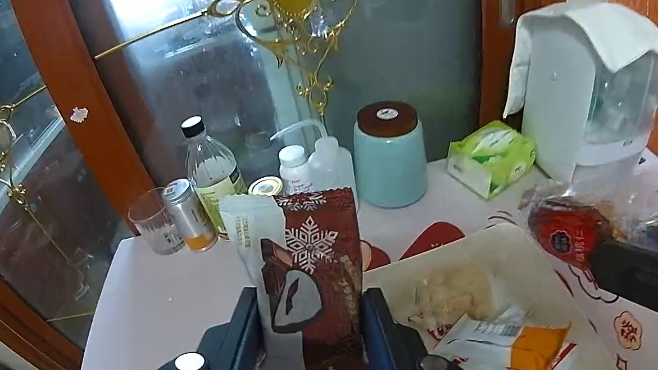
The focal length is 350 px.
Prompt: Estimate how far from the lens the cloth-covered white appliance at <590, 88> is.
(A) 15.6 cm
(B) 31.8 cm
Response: (B)

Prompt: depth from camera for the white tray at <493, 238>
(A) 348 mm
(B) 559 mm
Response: (A)

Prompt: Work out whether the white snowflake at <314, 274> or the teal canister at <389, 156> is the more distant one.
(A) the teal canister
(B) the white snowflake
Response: (A)

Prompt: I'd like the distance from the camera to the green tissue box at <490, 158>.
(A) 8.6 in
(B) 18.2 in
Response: (B)

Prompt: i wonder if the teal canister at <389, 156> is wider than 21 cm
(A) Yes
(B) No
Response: (B)

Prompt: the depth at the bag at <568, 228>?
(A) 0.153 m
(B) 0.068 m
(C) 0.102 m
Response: (C)

